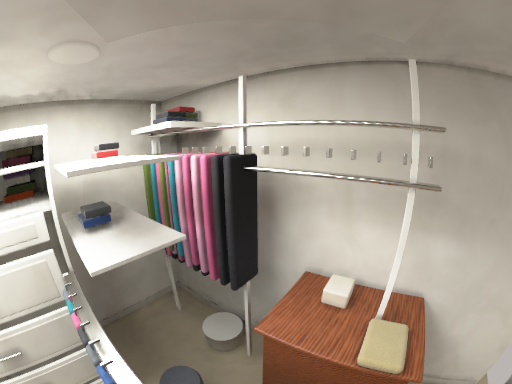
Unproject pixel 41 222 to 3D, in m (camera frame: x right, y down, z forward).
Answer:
(-1.092, 0.155, 0.732)

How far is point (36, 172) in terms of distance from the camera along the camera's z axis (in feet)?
3.708

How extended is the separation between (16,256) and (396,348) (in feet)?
8.916

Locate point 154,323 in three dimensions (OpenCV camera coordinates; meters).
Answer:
(-1.286, 1.666, 2.234)

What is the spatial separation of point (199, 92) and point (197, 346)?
2754 mm

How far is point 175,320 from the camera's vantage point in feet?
7.689

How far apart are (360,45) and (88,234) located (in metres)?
1.952

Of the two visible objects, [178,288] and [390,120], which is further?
[178,288]

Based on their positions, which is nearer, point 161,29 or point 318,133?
point 161,29

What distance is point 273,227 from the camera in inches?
73.29

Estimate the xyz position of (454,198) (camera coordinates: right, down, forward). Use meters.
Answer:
(1.265, 0.041, 0.998)

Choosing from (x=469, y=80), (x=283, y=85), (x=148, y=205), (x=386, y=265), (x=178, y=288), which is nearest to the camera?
(x=469, y=80)

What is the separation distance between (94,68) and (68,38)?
500 millimetres

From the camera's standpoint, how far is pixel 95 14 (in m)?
0.500

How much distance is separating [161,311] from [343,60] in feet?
11.021

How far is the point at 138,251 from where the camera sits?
932 mm

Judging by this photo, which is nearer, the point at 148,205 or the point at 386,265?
the point at 386,265

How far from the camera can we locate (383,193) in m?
1.292

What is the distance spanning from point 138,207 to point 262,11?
246.4 cm

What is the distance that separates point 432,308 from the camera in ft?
3.729

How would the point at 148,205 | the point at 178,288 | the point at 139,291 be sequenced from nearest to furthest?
the point at 148,205
the point at 139,291
the point at 178,288

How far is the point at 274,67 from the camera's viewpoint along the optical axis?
4.868 feet

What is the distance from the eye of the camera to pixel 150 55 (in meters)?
1.063
